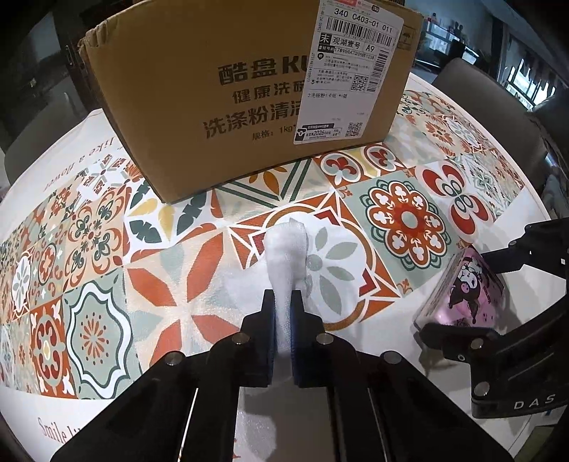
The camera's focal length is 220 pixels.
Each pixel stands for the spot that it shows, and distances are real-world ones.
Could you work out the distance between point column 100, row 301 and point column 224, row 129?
roughly 16.1 centimeters
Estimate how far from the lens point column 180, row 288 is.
roughly 13.2 centimeters
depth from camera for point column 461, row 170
roughly 19.4 centimeters
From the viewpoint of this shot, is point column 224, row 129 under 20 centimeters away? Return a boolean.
true
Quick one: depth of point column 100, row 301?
roughly 12.4 centimeters
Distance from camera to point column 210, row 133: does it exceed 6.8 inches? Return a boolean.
false
